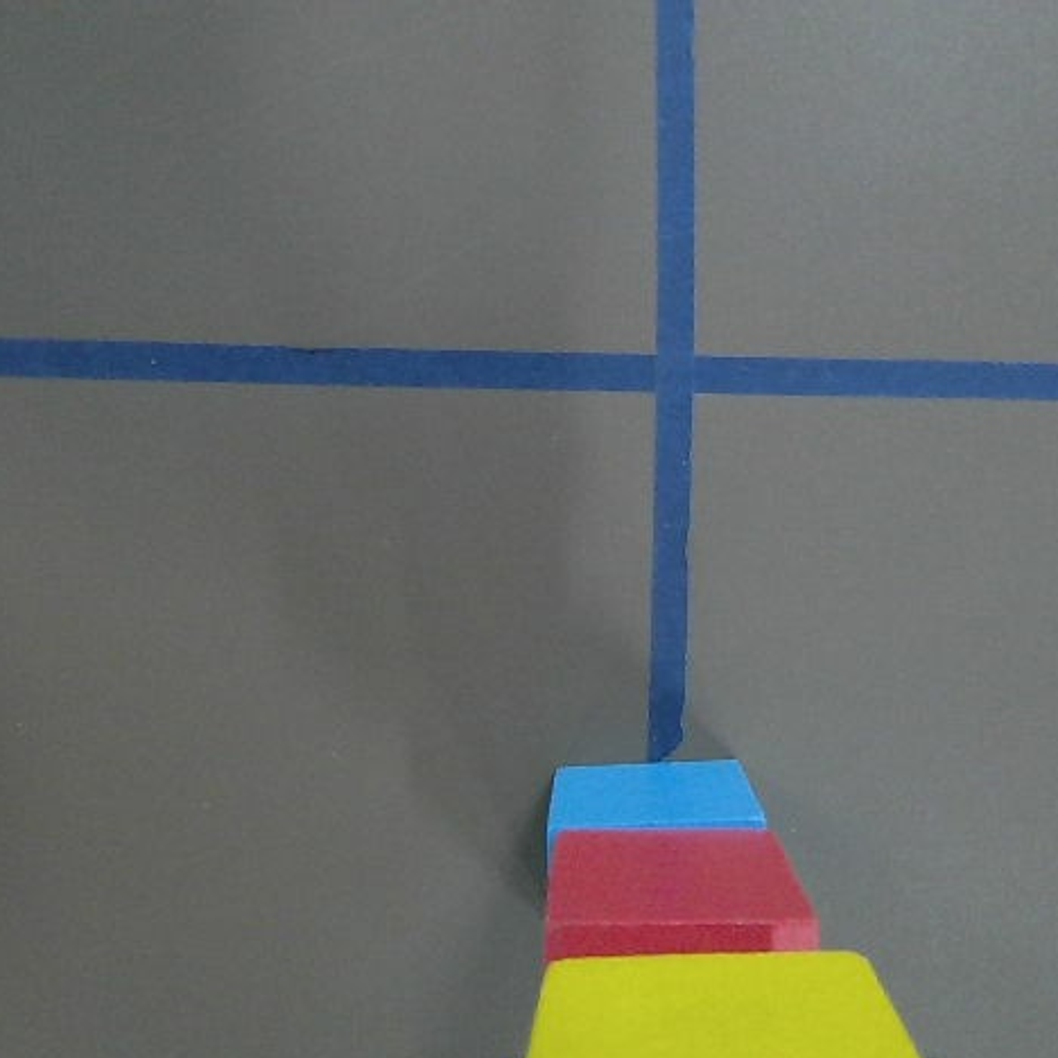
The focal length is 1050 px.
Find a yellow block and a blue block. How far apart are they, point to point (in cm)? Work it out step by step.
Yellow block: pixel (692, 1018), depth ≈ 14.6 cm
Blue block: pixel (663, 792), depth ≈ 26.0 cm
Gap in the image plane ≈ 0.5 cm
Depth gap = 26.0 - 14.6 = 11.4 cm
Straight-line distance = √(gap in the image plane² + depth gap²) = √(0.5² + 11.4²) = 11.4 cm
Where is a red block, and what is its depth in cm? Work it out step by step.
Location: (631, 891)
Opposite edges: (550, 895), (798, 885)
Size in the image = √((798 - 550)² + (895 - 885)²) = 248 px
Real size ≈ 4.7 cm
Depth = focal length · real size / size in the image = 1050 · 4.7 / 248 = 19.9 cm
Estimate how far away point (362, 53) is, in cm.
27.0
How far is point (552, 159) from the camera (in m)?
0.274
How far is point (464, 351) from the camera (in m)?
0.276
